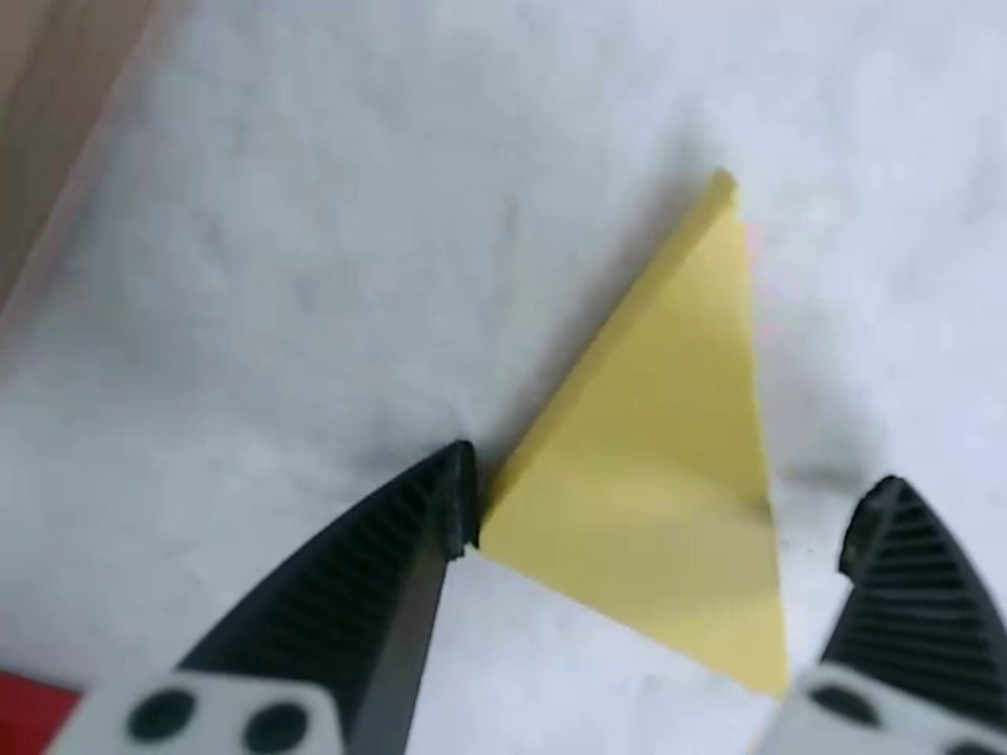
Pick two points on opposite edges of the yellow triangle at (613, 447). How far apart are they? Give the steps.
Physical size ≈ 4.0 cm
Edge pixels: (508, 458), (761, 433)
Size in the image = √((761 - 508)² + (458 - 433)²) = 254 px
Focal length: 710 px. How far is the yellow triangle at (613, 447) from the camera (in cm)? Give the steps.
Depth = focal length × physical size / size in the image = 710 × 4.0 / 254 = 11.2 cm
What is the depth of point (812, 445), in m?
0.113
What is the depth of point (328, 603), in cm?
9.2
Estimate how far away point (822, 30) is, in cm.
8.6
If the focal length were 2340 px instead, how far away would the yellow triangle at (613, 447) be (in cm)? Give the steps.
Depth = focal length × physical size / size in the image = 2340 × 4.0 / 254 = 36.9 cm
